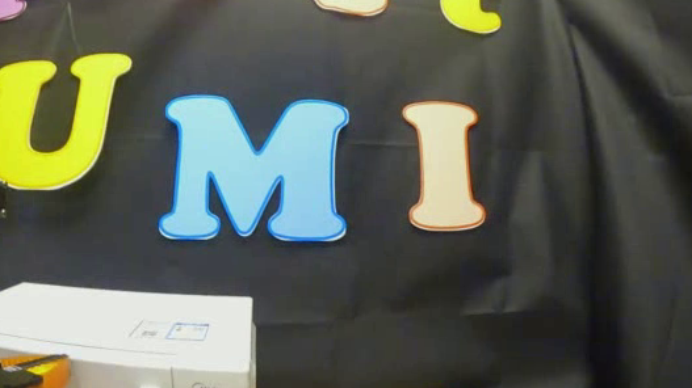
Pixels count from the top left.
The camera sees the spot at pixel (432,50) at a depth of 882 mm.
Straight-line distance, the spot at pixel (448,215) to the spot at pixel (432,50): 417 mm.
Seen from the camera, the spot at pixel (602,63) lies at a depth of 862 mm.
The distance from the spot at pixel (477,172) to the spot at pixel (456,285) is 269 mm.
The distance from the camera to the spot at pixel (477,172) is 857 mm.
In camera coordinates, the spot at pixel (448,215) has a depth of 827 mm.
